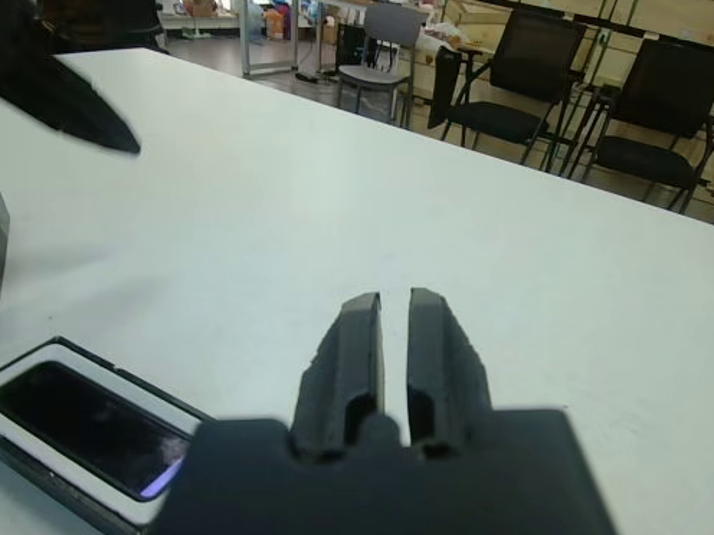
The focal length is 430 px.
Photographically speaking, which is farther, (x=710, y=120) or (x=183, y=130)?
(x=710, y=120)

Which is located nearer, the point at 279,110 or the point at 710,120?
the point at 279,110

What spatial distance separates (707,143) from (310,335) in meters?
2.312

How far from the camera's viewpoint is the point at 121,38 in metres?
1.938

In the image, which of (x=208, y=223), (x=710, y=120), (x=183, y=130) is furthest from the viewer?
(x=710, y=120)

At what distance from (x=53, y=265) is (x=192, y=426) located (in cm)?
17.6

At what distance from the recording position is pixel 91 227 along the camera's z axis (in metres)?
0.321

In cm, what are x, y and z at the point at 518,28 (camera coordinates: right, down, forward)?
(80.7, -118.4, 220.4)

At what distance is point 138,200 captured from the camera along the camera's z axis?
36.7 cm

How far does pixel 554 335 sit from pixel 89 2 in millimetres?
2095

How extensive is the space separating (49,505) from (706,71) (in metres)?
2.450

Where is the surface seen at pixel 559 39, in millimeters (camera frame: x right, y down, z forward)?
(975, -1093, 2111)

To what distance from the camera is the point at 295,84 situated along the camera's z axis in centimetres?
338.2

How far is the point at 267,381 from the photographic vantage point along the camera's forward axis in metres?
0.216

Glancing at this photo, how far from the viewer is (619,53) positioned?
6.744ft

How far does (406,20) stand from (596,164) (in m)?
1.266

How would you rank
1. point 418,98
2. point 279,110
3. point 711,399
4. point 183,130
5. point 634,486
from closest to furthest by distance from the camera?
1. point 634,486
2. point 711,399
3. point 183,130
4. point 279,110
5. point 418,98

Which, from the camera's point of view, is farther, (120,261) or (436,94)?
(436,94)

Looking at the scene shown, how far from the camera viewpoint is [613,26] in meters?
2.056

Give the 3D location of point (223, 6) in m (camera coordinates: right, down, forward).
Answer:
(-1.160, -2.286, 4.151)

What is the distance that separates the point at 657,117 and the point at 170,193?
2.230 m

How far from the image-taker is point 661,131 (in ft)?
6.275

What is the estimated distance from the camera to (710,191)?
1962mm
